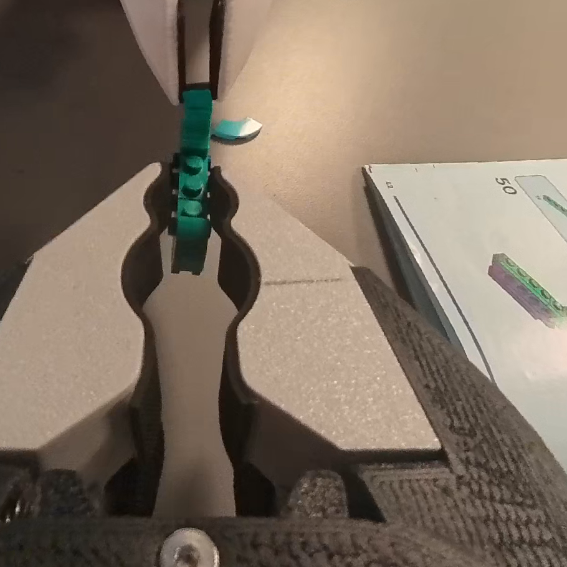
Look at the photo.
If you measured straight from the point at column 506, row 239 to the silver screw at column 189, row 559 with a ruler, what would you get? 7.5 in or so.
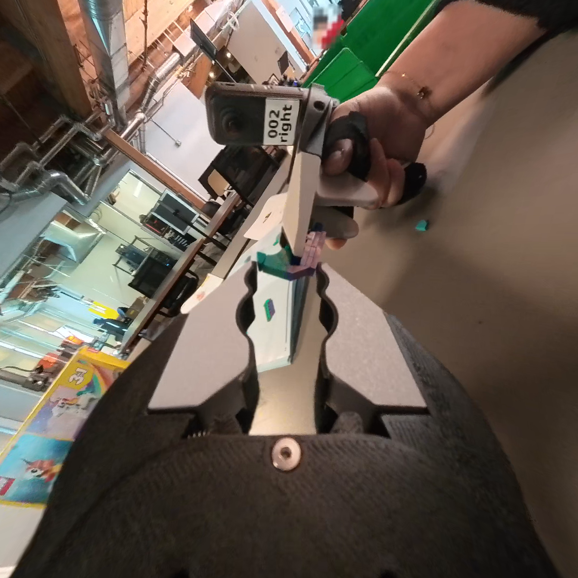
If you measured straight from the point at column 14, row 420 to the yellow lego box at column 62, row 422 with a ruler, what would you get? 213.1 in or so.
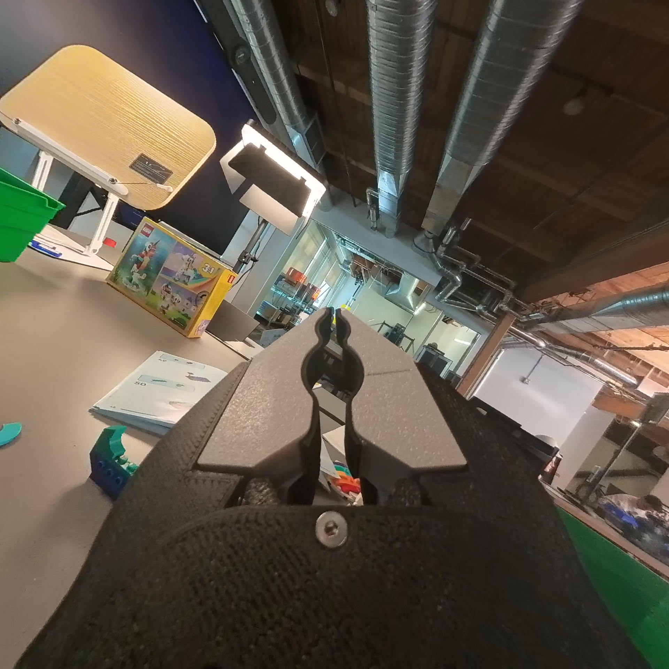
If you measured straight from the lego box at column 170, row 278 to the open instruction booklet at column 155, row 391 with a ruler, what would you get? 11.3 in or so.
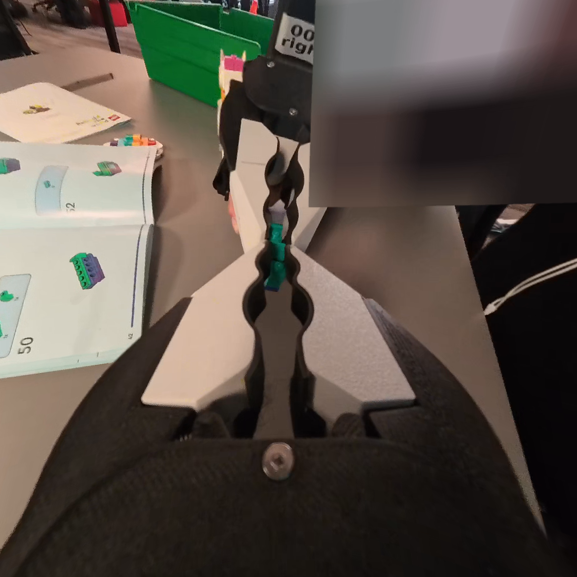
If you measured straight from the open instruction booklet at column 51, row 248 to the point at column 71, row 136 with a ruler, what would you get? 8.5 in or so.
